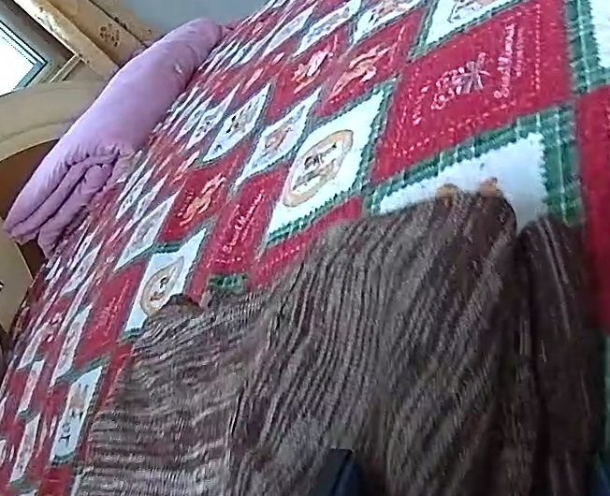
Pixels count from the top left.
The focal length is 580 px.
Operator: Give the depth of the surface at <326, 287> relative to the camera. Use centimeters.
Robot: 15.5
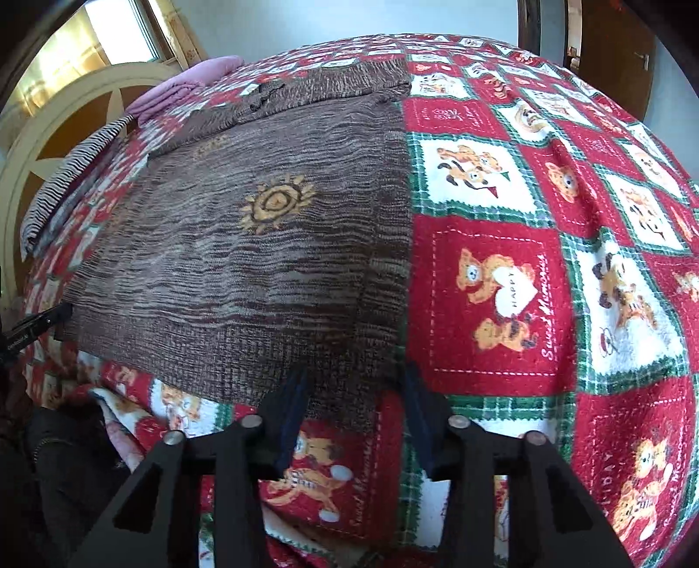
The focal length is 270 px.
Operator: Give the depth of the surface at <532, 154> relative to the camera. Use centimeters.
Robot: 15.6
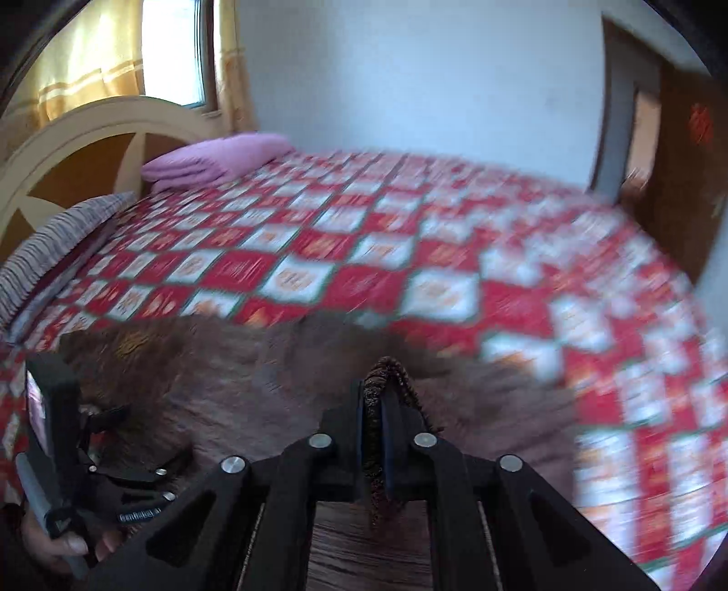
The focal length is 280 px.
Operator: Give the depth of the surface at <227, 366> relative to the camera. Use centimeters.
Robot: 25.2
